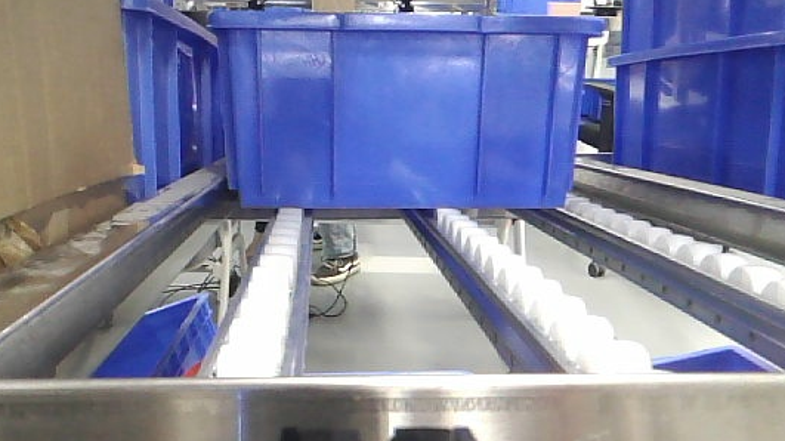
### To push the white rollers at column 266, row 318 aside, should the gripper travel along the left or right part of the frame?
left

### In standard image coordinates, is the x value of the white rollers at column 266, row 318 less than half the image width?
yes

